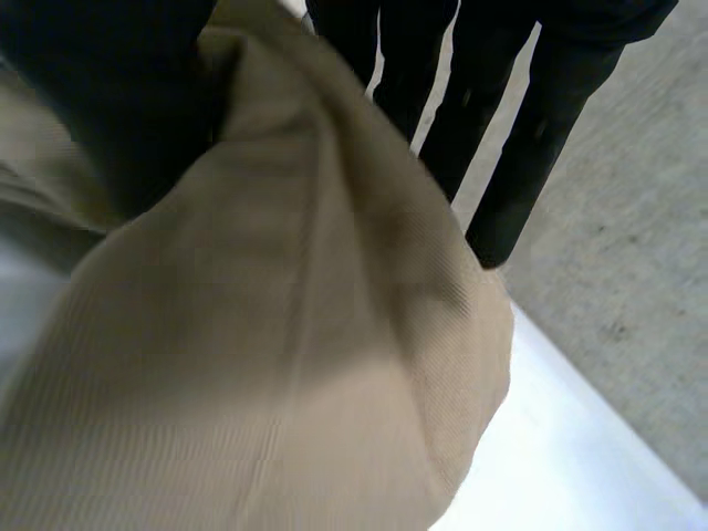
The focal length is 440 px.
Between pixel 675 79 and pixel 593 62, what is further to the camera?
pixel 675 79

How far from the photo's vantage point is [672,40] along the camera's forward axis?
55.1cm

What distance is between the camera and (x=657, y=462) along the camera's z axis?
1.661ft

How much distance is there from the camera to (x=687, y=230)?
531 mm

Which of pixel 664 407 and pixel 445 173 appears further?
pixel 664 407

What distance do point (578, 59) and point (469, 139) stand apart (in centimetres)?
3.8

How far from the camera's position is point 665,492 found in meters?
0.44

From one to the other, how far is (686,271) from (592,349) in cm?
14.5

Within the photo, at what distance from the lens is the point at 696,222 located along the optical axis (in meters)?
0.53

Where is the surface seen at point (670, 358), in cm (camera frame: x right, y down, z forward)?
(39.5, 12.0, 53.2)

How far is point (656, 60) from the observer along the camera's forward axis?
0.56m

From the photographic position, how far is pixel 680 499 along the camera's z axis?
463 millimetres

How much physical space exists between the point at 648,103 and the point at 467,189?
0.835ft

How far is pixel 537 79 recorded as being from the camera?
0.10m

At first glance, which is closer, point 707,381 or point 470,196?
point 707,381

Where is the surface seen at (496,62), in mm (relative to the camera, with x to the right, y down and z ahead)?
(38, -52, 113)

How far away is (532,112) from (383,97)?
0.143 ft

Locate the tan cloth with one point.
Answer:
(278, 366)
